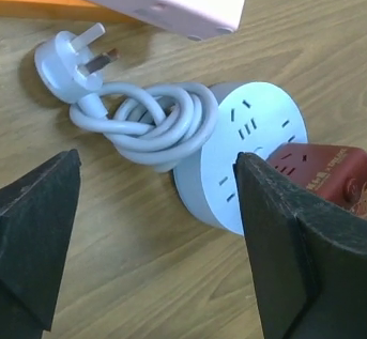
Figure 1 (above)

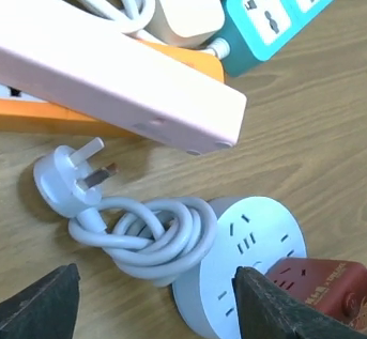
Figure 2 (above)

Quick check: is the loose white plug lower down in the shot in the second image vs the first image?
yes
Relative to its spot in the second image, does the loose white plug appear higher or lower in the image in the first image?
higher
